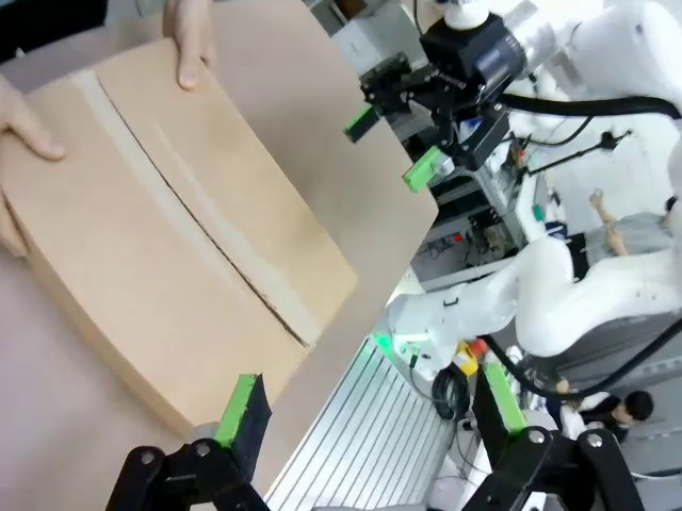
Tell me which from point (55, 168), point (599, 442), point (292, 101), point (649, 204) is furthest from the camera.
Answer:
point (649, 204)

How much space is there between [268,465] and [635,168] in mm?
3114

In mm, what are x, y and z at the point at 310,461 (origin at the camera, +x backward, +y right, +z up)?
(-605, -52, -346)

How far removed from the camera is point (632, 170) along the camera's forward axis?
228.6 cm

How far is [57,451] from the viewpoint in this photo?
25.8cm

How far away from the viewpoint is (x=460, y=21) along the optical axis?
26.7 cm

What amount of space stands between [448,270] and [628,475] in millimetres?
2462

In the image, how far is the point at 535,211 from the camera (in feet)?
5.847

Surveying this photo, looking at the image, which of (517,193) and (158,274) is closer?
(158,274)

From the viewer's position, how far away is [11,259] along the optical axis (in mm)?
272

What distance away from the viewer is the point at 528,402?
968 millimetres

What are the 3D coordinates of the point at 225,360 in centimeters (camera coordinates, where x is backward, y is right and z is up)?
(-31.1, -9.8, -8.4)

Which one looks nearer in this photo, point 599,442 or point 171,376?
point 599,442

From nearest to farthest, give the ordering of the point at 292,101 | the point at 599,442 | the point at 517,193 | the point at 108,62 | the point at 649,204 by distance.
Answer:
the point at 599,442, the point at 108,62, the point at 292,101, the point at 517,193, the point at 649,204

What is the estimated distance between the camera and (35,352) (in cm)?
27.3

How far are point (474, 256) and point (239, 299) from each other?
268.4 centimetres

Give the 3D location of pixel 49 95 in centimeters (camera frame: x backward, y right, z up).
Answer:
(-24.0, -24.8, 14.2)

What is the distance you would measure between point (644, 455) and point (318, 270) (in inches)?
132.93

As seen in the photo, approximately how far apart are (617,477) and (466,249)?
2.780m

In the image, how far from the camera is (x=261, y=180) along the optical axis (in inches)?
15.40

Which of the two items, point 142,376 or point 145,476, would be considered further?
point 142,376

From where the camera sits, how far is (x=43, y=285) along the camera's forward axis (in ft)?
0.955

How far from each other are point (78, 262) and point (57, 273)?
0.020 m
